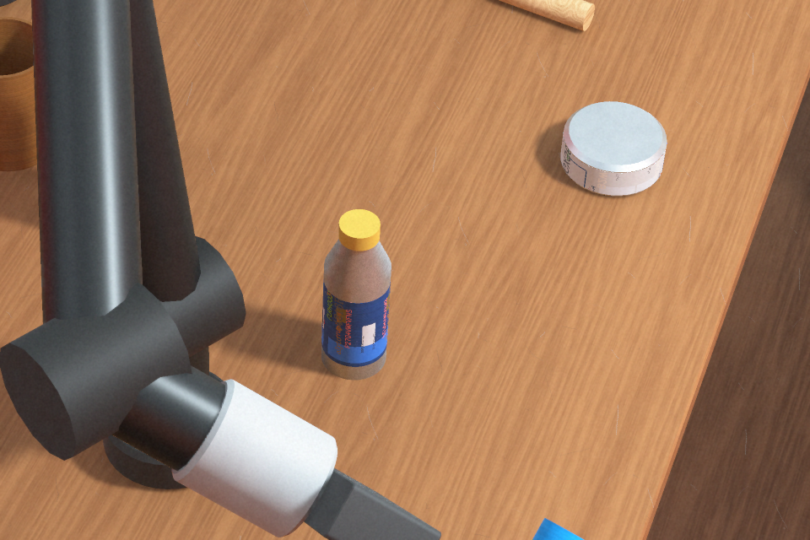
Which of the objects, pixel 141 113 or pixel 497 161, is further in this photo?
pixel 497 161

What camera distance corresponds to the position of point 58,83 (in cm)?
143.6

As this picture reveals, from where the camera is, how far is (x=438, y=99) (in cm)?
209.7

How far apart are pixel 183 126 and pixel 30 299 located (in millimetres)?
229

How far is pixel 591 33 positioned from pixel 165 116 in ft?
2.128

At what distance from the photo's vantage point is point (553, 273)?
195.9cm

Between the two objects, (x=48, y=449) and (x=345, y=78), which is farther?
(x=345, y=78)

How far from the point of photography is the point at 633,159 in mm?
2004

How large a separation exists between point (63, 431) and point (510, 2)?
0.898 m

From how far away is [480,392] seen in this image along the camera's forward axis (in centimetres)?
186.8

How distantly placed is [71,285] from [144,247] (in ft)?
0.818

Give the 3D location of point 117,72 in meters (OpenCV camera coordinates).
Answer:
(-0.168, -0.116, 1.446)

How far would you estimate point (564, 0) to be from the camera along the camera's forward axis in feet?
7.078

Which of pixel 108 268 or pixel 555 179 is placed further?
pixel 555 179

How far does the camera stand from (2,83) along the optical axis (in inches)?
76.54

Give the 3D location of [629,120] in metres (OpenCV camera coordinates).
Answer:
(0.184, -0.123, 2.038)

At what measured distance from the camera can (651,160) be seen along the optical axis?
200.8cm
